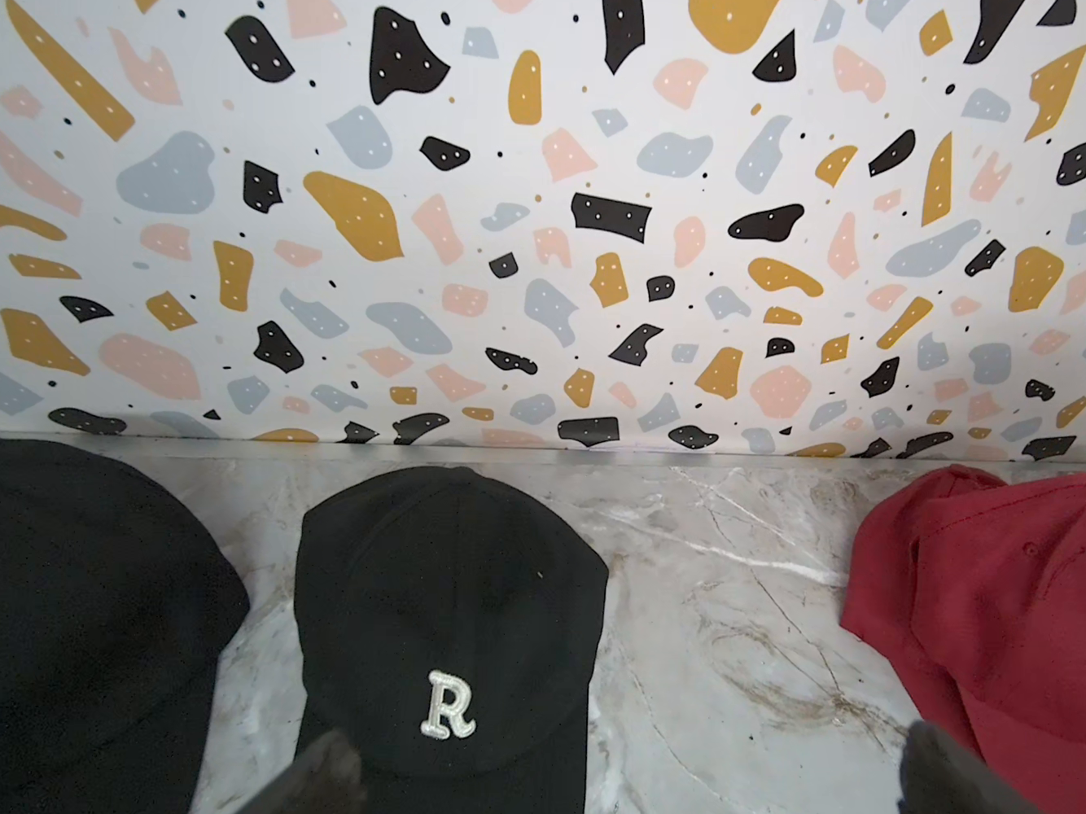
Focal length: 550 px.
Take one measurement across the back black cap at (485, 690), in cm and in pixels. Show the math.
Real size ≈ 16.3 cm
Opposite edges: (305, 690), (588, 690)
Apparent size = 588 - 305 = 283 px
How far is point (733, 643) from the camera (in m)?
0.40
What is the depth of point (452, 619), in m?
0.29
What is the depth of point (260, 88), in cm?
28.5
